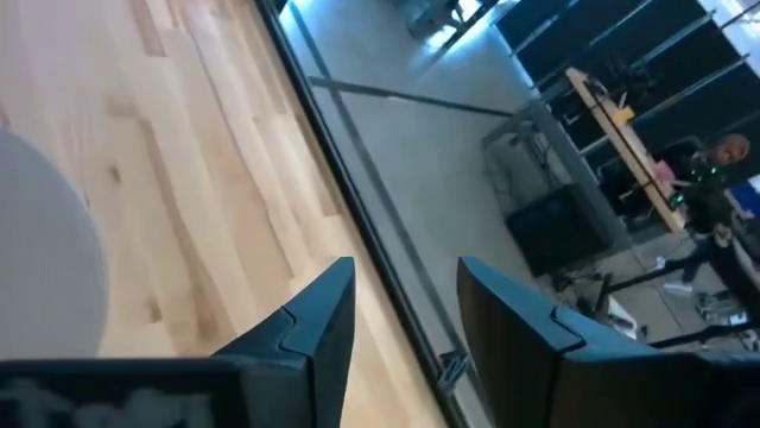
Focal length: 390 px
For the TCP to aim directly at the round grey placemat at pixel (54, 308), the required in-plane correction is 0.264 m to the left and 0.120 m down.
